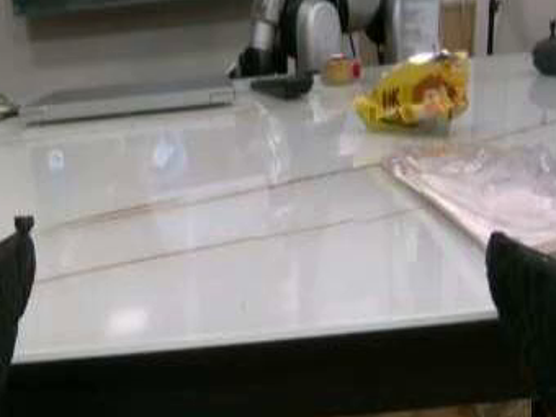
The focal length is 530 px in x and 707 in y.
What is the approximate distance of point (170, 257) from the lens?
320mm

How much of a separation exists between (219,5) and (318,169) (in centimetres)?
216.6

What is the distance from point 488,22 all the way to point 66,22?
72.31 inches

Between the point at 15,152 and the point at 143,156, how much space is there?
0.565 feet

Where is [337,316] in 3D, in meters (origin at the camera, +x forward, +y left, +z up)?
(0.261, -0.028, -0.039)

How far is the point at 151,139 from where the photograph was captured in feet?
1.938

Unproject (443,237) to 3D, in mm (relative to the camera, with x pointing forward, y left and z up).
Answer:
(333, -97, -14)

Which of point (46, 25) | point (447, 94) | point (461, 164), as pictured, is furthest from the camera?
point (46, 25)

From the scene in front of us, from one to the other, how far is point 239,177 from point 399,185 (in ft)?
0.424

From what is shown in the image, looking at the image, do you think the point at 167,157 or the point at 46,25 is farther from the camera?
the point at 46,25

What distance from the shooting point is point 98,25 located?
2.406 metres

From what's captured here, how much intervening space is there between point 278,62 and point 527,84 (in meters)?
0.490

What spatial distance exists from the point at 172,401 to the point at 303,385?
0.064 meters

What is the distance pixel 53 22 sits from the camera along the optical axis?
236.4 cm

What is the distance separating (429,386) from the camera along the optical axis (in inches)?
10.67

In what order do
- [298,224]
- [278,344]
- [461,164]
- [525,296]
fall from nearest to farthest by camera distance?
[525,296] < [278,344] < [298,224] < [461,164]

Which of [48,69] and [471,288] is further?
[48,69]

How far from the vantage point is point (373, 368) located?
26.2 centimetres

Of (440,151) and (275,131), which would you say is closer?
(440,151)

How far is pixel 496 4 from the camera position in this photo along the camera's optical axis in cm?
228.1

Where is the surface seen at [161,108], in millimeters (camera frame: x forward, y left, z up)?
(722, 163, 103)

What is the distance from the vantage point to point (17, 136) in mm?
647

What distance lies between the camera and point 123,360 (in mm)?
239
